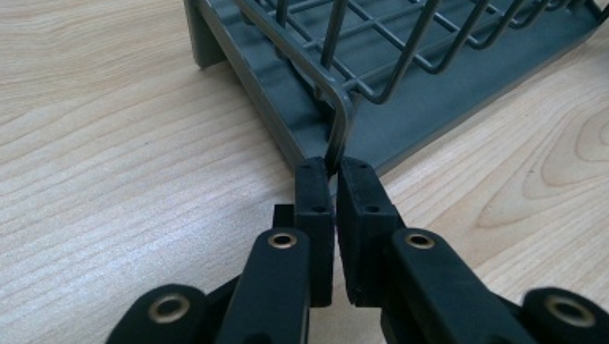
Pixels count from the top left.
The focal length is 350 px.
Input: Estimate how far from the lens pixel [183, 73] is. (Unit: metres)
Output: approximately 0.159 metres
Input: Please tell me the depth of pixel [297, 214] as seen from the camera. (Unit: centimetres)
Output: approximately 7.5 centimetres
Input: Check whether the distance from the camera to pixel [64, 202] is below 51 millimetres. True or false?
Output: false
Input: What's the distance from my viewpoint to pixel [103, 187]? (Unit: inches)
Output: approximately 4.9 inches
